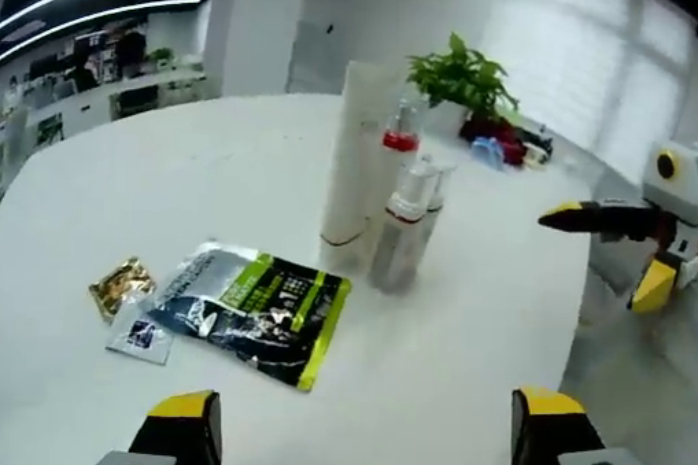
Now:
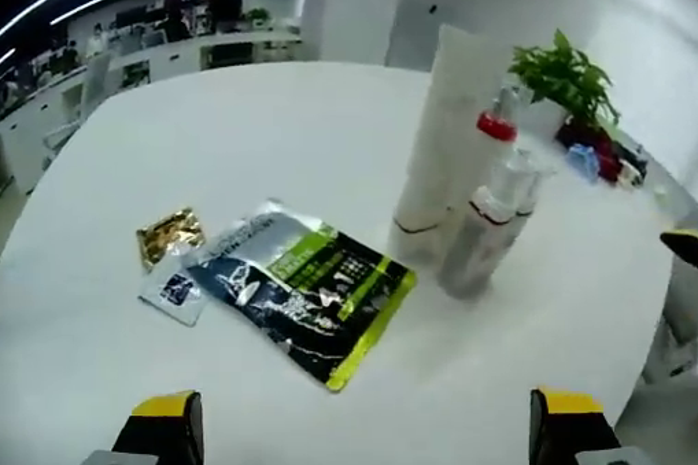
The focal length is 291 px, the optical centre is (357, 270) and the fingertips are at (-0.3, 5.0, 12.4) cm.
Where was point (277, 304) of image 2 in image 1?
[236, 328]
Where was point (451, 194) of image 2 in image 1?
[367, 205]
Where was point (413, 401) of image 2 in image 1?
[374, 386]
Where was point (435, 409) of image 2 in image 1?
[394, 389]
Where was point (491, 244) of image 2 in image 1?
[410, 241]
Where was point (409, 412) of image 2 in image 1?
[373, 395]
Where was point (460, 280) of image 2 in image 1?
[388, 277]
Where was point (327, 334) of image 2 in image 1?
[285, 345]
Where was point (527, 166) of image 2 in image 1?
[430, 168]
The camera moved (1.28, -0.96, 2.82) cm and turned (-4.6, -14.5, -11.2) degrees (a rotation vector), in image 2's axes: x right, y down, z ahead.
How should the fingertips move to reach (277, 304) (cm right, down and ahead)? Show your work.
Same point in image 1: (236, 328)
Lens distortion: too large to triangulate
Depth by eye ~ 19.9 cm
Right of the camera = (x - centre x) * depth / focal length = (277 - 357) * 19.9 / 291 = -5.5 cm
Down from the camera = (y - centre y) * depth / focal length = (304 - 270) * 19.9 / 291 = 2.3 cm
From the fingertips = (right, down, depth) - fingertips = (-5.5, 2.3, 19.9) - (-0.3, 5.0, 12.4) = (-5.2, -2.7, 7.5) cm
Between the fingers? no
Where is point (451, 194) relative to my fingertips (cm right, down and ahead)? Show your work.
Same point in image 1: (367, 205)
Lens distortion: too large to triangulate
Depth by eye ~ 21.1 cm
Right of the camera ~ 7.3 cm
Down from the camera ~ -5.9 cm
From the fingertips = (right, down, depth) - fingertips = (7.3, -5.9, 21.1) - (-0.3, 5.0, 12.4) = (7.6, -10.9, 8.7) cm
Between the fingers? no
